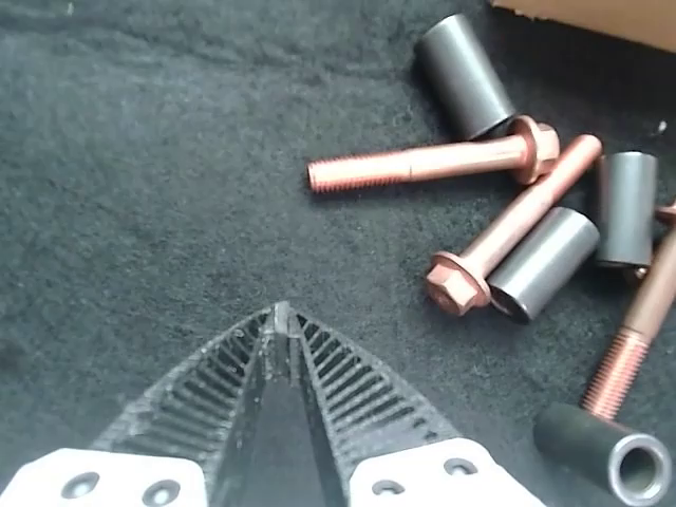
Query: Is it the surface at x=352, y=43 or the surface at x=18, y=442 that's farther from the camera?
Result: surface at x=352, y=43
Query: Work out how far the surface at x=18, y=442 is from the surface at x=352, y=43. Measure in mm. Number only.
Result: 150
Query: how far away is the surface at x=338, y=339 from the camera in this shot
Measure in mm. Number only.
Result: 112
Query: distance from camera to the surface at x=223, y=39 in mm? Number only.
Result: 147
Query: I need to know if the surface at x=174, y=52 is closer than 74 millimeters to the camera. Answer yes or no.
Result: no
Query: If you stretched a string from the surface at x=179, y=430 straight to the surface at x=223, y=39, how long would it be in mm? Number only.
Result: 114
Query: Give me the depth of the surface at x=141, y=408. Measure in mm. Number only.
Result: 89
